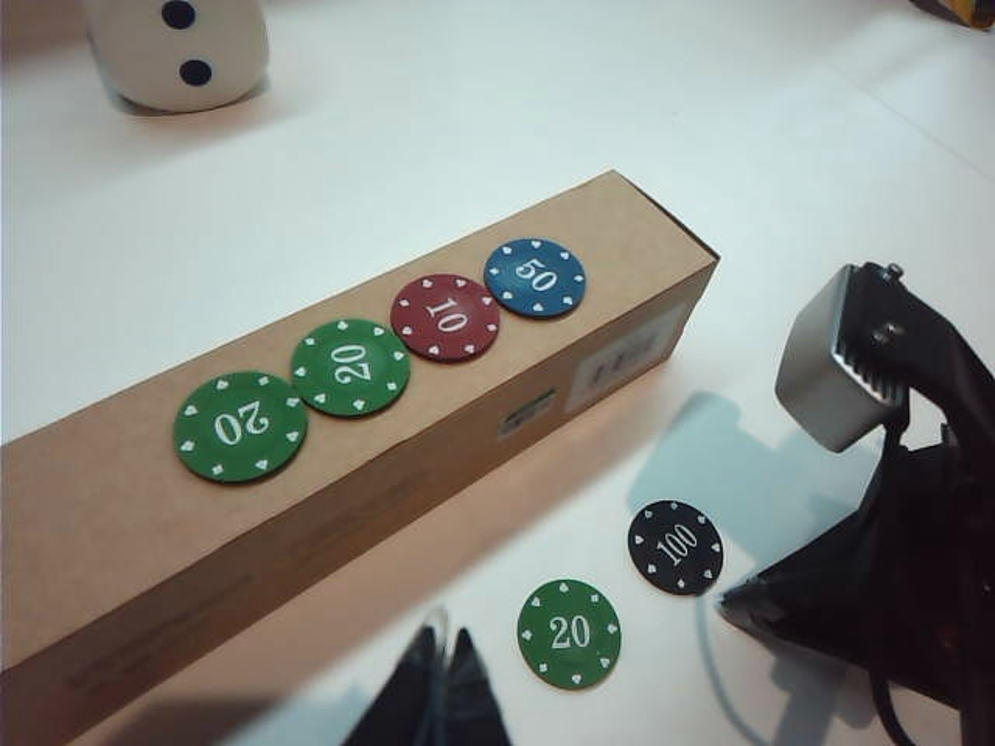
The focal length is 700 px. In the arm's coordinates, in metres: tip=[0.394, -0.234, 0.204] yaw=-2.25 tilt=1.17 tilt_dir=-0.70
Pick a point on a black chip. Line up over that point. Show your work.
Black chip: at (675, 544)
Going straight down, the gripper lands: below the image
Offset right in the image ~ 0.086 m
Offset up in the image ~ 0.095 m
Image right, in the arm's axes = (cos(yaw), sin(yaw)) = (cos(-2.25), sin(-2.25)) = (-0.628, -0.778)
Image up, in the arm's axes = (-sin(yaw), cos(yaw)) = (0.778, -0.628)
Move = offset right * image right + offset up * image up = 0.086 * (-0.628, -0.778) + 0.095 * (0.778, -0.628) = (0.020, -0.127) m
New position = tip + move = (0.394, -0.234) + (0.020, -0.127) = (0.414, -0.361) m
Length of the move = sqrt(0.020**2 + (-0.127)**2) = 0.129 m
Lined up to begin with (within 0.02 m)? 0.129 >= 0.02, so no
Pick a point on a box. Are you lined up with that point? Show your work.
Box: at (140, 563)
Going straight down, the gripper lands: below the image
Offset right in the image ~ -0.087 m
Offset up in the image ~ 0.048 m
Image right, in the arm's axes = (cos(yaw), sin(yaw)) = (cos(-2.25), sin(-2.25)) = (-0.628, -0.778)
Image up, in the arm's axes = (-sin(yaw), cos(yaw)) = (0.778, -0.628)
Move = offset right * image right + offset up * image up = -0.087 * (-0.628, -0.778) + 0.048 * (0.778, -0.628) = (0.092, 0.038) m
New position = tip + move = (0.394, -0.234) + (0.092, 0.038) = (0.486, -0.196) m
Length of the move = sqrt(0.092**2 + 0.038**2) = 0.100 m
Lined up (within 0.02 m)? 0.100 >= 0.02, so no
